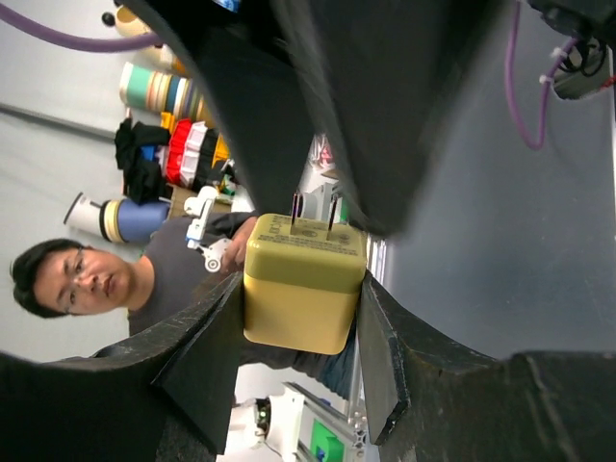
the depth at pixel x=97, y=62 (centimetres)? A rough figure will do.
About 217 centimetres.
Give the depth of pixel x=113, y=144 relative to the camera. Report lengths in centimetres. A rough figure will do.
About 215 centimetres.
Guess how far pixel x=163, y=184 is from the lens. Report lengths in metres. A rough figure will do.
About 2.05 metres.
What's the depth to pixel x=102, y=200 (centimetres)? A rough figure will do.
About 212 centimetres.
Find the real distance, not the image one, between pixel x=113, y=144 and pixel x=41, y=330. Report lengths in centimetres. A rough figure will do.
About 106 centimetres.
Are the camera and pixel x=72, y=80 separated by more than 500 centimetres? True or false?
False.
